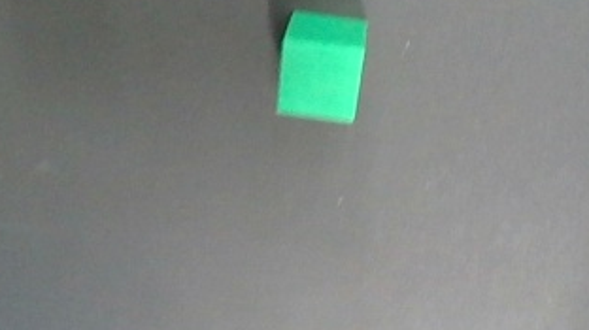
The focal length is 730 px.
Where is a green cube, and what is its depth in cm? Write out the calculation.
Position in the image: (325, 46)
Endpoints: (315, 119), (328, 16)
Apparent span = sqrt((328 - 315)^2 + (119 - 16)^2) = 104 px
Real span ≈ 4.6 cm
Depth = focal length * real span / apparent span = 730 * 4.6 / 104 = 32.3 cm
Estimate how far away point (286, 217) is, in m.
0.401
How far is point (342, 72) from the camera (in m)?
0.314
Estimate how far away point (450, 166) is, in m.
0.375
